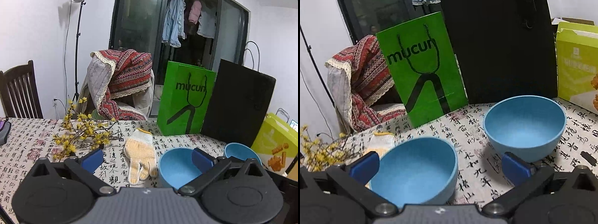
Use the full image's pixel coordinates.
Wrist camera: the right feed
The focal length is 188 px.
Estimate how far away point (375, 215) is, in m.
0.052
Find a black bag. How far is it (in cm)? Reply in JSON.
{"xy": [498, 35], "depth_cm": 40.6}
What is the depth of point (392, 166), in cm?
33.2
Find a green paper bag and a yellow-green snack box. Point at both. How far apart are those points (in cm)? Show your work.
Green paper bag: pixel (422, 70), depth ≈ 46.5 cm
Yellow-green snack box: pixel (596, 72), depth ≈ 28.7 cm
Offset in the image plane ≈ 37.3 cm
Depth offset = 46.5 − 28.7 = 17.8 cm
Distance = √(offset in the image plane² + depth offset²) = √(37.3² + 17.8²) = 41.3 cm
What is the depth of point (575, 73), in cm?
34.5
